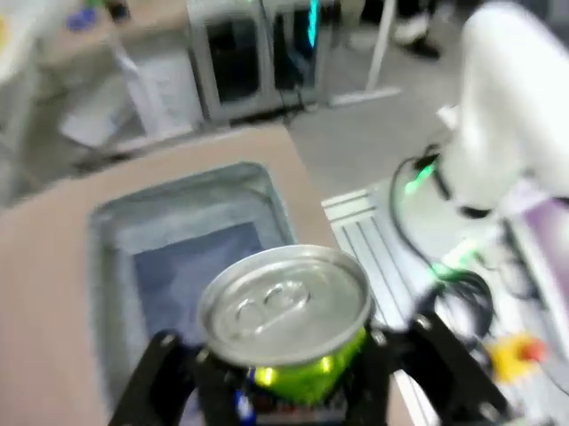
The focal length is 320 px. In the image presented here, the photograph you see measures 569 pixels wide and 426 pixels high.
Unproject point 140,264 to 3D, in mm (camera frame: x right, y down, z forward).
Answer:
(-177, 56, 363)

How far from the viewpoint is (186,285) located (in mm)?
356

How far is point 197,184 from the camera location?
1.163ft

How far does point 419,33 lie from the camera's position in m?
1.889

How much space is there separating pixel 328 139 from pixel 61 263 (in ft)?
4.584

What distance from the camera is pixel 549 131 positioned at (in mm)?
216

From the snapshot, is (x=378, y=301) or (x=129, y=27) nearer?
(x=378, y=301)

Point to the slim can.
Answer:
(286, 312)

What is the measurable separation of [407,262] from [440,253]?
2.41 inches

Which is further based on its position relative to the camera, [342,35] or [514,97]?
[342,35]

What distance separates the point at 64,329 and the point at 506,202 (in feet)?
2.457

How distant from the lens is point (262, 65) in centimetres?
132.7

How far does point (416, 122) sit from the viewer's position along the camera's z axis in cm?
165.5

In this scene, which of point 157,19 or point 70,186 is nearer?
point 70,186

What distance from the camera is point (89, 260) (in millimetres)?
292

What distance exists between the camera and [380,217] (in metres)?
0.564

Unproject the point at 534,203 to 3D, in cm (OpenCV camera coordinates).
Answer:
(49.1, -2.9, 50.0)

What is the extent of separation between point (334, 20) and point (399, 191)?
106.2cm
